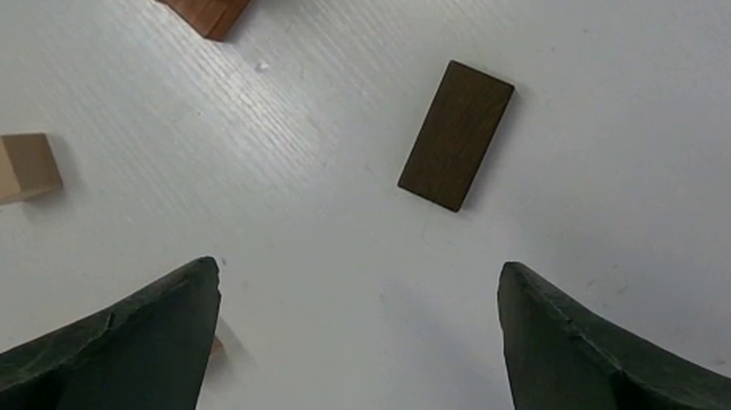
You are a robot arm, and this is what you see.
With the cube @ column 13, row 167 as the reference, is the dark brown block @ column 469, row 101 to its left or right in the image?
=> right
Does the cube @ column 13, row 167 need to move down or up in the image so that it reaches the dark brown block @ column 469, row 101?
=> up
